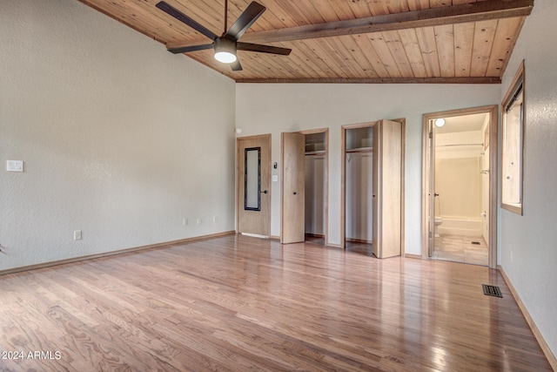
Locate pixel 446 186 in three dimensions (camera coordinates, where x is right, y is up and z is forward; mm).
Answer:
(4100, -21, 7000)

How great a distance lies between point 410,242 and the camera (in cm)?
425

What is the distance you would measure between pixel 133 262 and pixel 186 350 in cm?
246

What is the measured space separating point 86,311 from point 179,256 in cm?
185

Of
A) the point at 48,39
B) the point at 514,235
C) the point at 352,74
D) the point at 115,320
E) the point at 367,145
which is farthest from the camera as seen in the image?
the point at 367,145

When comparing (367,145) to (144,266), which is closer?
(144,266)

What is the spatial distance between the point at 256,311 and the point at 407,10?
3075mm

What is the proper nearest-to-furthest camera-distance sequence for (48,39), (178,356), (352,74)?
(178,356) → (48,39) → (352,74)

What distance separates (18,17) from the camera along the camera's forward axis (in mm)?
3336

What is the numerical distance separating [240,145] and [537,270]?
16.7ft

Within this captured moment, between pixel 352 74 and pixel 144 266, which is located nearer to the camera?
pixel 144 266

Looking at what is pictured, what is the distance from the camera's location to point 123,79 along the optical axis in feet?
14.1

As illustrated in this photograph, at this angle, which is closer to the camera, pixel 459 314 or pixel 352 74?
pixel 459 314

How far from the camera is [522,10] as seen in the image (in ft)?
7.59

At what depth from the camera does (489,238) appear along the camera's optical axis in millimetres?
3725

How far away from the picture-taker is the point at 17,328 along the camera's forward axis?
2.02 metres

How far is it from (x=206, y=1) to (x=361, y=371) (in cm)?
373

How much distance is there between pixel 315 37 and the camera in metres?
3.40

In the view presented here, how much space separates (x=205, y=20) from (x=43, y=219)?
3.22 metres

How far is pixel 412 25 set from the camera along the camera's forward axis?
2801 millimetres

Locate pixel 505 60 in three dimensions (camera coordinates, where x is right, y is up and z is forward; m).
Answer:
(2.52, 1.39, 3.18)

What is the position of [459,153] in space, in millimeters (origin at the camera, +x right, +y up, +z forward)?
(4326, 771, 6852)

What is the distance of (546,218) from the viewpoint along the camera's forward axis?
73.5 inches
